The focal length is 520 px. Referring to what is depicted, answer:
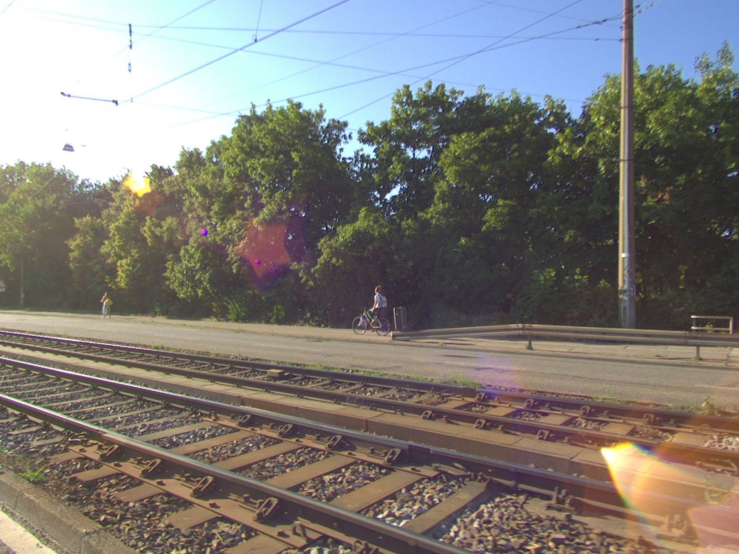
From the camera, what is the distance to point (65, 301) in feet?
162

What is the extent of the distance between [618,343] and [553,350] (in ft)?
8.82

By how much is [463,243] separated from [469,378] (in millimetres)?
12121

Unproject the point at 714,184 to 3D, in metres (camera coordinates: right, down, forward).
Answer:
(11.60, -3.04, 19.21)

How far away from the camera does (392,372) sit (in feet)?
39.9

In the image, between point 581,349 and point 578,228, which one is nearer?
point 581,349

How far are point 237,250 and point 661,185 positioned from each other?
19276 millimetres

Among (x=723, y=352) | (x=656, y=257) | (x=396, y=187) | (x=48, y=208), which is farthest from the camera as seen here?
(x=48, y=208)

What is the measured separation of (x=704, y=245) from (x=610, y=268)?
340 centimetres

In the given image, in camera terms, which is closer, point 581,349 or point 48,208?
point 581,349

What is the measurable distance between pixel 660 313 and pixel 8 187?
68.8 meters

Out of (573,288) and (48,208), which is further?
(48,208)

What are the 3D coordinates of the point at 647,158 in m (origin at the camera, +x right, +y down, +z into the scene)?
(9.61, -4.01, 19.51)

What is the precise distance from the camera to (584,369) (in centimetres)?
1357

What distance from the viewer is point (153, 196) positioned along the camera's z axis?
133ft

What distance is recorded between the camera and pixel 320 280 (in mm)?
23519

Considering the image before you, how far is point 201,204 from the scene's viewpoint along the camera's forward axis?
125ft

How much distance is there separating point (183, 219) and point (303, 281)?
1651 cm

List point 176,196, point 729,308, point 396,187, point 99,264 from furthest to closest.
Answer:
point 99,264, point 176,196, point 396,187, point 729,308

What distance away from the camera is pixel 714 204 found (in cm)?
1876

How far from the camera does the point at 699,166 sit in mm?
19321

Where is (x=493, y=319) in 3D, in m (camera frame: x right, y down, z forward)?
(4.78, 1.64, 21.10)

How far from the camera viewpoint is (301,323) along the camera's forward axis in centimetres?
2677
